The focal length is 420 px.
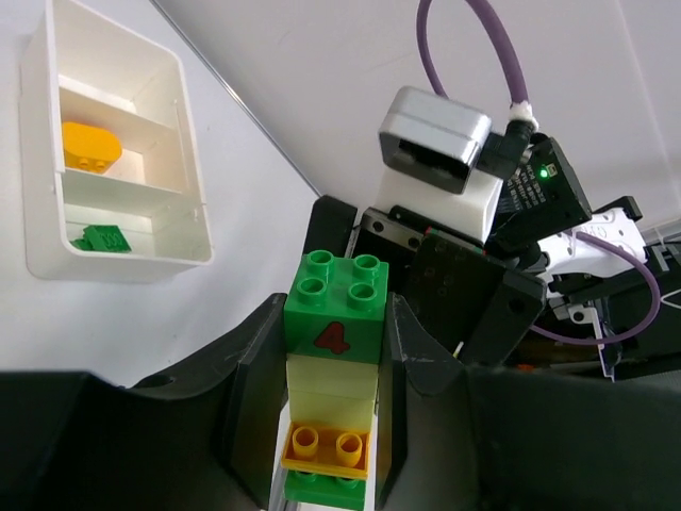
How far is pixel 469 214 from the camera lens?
7.85 inches

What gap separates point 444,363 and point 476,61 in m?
0.698

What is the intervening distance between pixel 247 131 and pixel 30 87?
352mm

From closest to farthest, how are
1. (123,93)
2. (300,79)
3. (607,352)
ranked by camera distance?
(123,93), (300,79), (607,352)

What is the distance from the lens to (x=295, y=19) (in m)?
0.674

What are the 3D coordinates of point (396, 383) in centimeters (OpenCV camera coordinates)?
(1.0, 2.2, 7.3)

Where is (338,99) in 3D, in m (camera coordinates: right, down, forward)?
(-0.003, -0.286, 0.748)

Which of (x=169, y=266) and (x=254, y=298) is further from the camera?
(x=254, y=298)

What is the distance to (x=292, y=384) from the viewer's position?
149 mm

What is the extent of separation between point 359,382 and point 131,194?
1.225 ft

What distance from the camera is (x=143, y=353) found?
42.3 cm

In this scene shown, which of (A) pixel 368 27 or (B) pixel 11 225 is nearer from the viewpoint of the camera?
(B) pixel 11 225

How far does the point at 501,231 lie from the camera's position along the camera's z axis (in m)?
0.257

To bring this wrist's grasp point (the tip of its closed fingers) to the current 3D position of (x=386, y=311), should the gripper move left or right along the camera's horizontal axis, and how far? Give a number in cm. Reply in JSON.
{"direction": "right", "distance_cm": 2.0}

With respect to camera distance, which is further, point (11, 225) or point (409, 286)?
point (11, 225)

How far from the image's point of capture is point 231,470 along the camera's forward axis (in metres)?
0.075

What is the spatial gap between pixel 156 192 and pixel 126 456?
0.432 m

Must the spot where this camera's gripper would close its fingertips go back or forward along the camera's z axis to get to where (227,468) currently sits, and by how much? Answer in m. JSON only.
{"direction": "back", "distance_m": 0.076}

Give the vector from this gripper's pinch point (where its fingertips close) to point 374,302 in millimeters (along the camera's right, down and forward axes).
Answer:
(16, -3, -19)

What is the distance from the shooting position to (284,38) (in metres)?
0.696

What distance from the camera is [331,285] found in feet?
0.461

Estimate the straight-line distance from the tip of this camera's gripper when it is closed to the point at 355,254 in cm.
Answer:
8.4

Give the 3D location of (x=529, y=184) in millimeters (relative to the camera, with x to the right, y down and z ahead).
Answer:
(110, -43, 242)

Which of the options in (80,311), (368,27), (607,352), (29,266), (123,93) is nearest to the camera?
(29,266)

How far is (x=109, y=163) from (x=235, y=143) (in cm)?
26.4

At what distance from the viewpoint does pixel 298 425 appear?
6.31 inches
